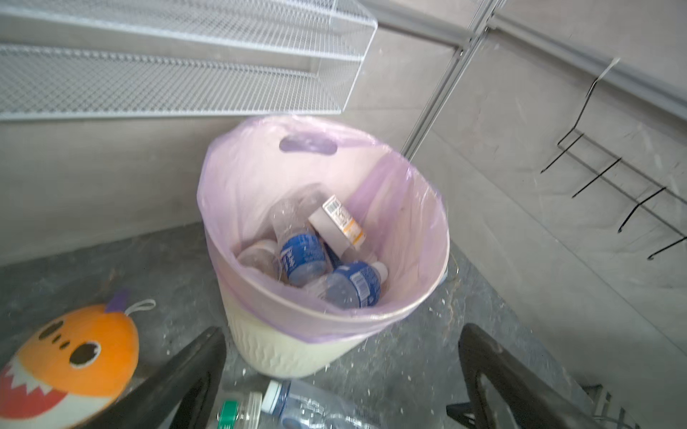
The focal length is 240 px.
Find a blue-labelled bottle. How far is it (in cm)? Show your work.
Pixel: (301, 255)
Endpoints: (279, 247), (315, 234)
Span in the image = √((315 − 279)² + (247 − 234)²) = 38 px
Actual span ≈ 5.7 cm
Depth = focal length × actual span / span in the image = 240 × 5.7 / 38 = 36.0 cm
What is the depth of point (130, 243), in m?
0.438
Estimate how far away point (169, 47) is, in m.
0.321
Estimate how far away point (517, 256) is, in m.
0.649
